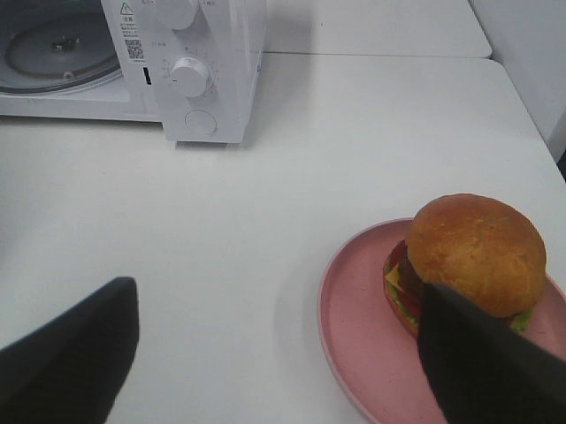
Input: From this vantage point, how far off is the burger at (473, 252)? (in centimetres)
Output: ~26.4 cm
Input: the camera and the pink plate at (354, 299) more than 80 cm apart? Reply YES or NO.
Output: NO
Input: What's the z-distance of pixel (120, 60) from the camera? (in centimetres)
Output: ~45.1 cm
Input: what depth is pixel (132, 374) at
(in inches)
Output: ~13.6 in
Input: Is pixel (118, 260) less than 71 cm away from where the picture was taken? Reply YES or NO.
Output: YES
